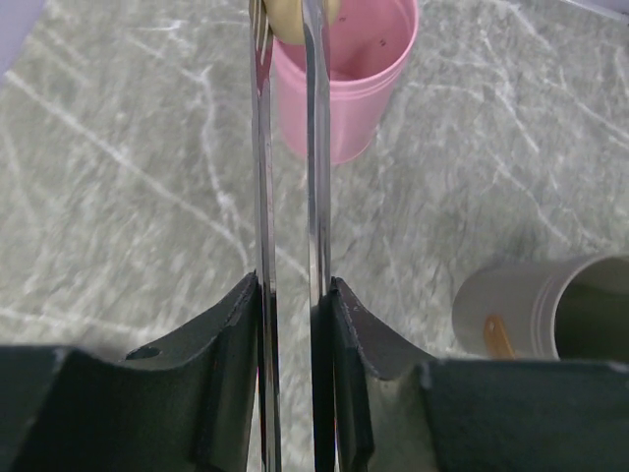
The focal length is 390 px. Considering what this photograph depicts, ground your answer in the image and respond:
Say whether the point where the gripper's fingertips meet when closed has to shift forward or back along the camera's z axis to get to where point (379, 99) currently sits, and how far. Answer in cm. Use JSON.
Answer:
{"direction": "forward", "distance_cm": 14.5}

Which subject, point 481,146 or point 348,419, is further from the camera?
point 481,146

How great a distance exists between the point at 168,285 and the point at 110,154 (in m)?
0.15

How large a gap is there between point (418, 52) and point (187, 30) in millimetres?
258

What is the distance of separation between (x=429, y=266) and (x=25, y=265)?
0.41 meters

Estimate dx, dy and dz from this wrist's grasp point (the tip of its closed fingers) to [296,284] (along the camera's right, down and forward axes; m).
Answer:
(-0.011, 0.029, 0.238)

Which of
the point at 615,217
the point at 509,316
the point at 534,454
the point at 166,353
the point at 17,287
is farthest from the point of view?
the point at 615,217

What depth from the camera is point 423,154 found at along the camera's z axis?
0.41 metres

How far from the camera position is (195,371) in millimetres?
67

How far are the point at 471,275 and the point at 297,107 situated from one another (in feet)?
0.79

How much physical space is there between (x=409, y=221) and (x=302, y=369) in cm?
18.4

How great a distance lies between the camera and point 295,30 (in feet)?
0.43

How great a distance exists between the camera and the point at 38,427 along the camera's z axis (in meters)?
0.04

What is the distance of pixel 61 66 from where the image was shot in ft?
1.35

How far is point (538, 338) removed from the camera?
9.71 inches

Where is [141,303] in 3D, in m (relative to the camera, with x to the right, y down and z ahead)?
(-0.170, 0.064, 0.378)

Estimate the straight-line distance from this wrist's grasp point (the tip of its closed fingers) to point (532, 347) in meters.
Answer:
0.19

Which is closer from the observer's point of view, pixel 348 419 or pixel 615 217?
pixel 348 419

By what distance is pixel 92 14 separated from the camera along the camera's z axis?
0.42 meters

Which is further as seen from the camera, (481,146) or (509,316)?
(481,146)

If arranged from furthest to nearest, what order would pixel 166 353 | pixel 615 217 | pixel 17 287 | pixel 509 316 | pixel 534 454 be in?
pixel 615 217 > pixel 17 287 > pixel 509 316 > pixel 166 353 > pixel 534 454

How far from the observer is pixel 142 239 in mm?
387

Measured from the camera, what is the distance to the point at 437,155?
0.41m

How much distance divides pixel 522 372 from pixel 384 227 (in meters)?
0.37

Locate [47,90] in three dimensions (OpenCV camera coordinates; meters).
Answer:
(-0.283, -0.157, 0.406)

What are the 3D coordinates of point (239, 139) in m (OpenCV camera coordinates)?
(-0.078, -0.105, 0.406)

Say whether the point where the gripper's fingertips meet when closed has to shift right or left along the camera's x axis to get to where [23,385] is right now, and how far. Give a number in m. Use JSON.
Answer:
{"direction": "left", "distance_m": 0.019}
